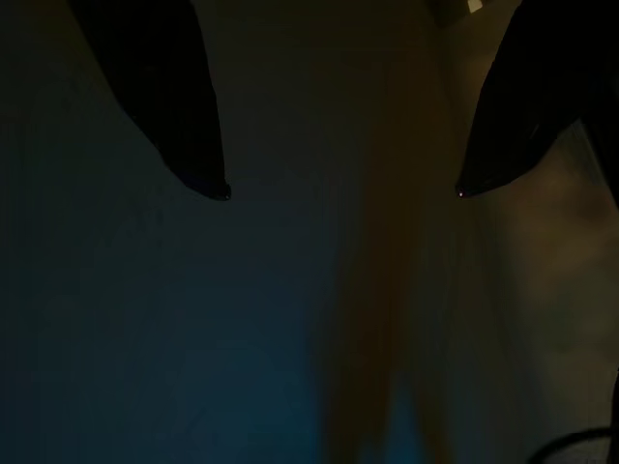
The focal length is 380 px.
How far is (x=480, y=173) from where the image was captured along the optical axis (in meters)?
0.093

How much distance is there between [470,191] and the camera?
0.098 metres
